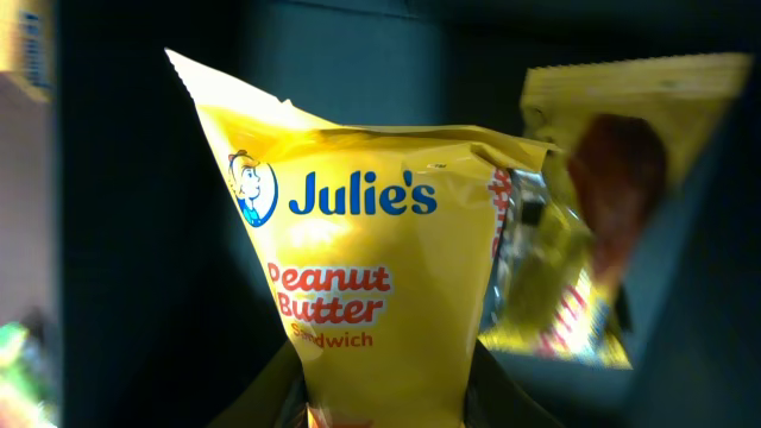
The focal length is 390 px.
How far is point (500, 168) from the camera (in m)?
0.07
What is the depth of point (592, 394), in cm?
15.9
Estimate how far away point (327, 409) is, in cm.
7.3
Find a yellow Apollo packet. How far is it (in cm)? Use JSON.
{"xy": [627, 113], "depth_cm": 10.9}
